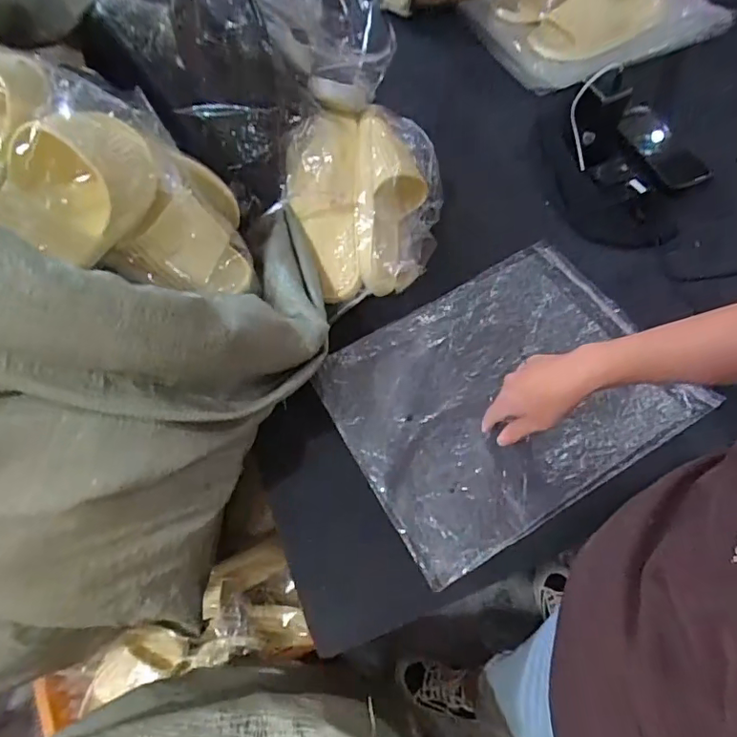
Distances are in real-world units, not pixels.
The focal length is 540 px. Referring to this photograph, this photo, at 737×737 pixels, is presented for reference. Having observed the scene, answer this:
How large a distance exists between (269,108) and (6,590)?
58.0cm

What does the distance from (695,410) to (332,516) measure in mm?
432

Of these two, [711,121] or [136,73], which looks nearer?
[136,73]

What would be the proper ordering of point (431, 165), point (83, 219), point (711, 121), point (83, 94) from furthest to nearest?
point (711, 121)
point (431, 165)
point (83, 94)
point (83, 219)

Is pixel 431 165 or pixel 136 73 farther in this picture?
pixel 431 165

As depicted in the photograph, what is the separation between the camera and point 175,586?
59.9cm

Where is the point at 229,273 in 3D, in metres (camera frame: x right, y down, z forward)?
(-0.148, -0.101, 0.576)

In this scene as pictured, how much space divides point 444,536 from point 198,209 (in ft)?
1.410

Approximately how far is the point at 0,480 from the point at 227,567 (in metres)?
0.520

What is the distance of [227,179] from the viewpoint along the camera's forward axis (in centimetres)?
69.1

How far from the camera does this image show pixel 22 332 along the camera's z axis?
371mm

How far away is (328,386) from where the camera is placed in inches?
25.66

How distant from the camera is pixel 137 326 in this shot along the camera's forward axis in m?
0.394

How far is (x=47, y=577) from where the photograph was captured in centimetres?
46.0

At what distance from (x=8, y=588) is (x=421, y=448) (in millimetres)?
409

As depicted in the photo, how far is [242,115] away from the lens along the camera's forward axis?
659 mm

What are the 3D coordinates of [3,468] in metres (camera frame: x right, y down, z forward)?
(-0.271, 0.074, 0.401)

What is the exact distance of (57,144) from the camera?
44.8 centimetres

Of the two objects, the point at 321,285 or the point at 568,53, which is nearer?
the point at 321,285

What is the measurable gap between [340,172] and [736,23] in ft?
3.211

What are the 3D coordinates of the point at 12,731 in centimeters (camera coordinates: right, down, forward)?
(-78.2, 79.8, 118.8)

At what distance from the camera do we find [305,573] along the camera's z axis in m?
0.562

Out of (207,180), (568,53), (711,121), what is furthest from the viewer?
(568,53)
